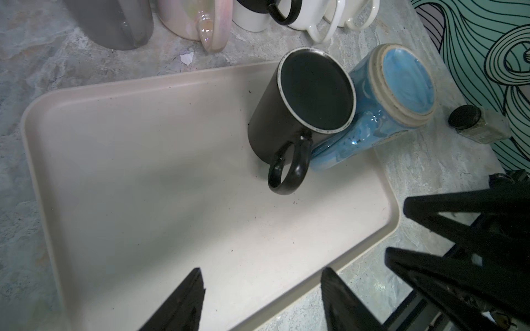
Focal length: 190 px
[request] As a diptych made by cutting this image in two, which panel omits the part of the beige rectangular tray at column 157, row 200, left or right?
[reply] right
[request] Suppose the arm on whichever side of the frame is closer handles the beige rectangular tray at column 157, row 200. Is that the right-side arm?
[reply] no
